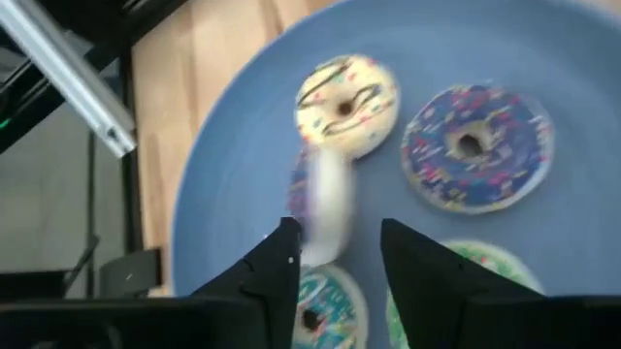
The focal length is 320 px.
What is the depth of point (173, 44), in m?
0.256
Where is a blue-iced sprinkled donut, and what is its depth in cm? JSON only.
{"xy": [477, 144], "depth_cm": 11.3}
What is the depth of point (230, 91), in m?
0.162
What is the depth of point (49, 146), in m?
0.314
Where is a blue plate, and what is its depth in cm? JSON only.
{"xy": [534, 45], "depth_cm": 11.1}
